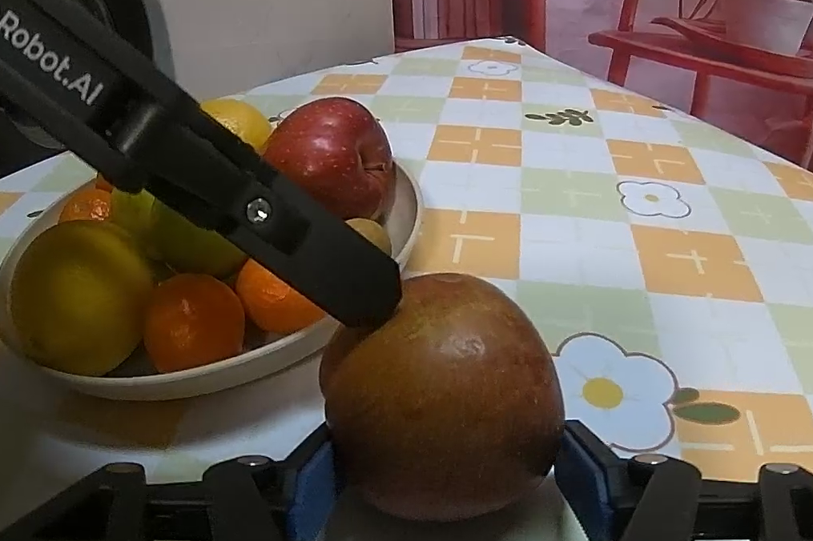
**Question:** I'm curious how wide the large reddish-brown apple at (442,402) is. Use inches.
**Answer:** About 1.9 inches across.

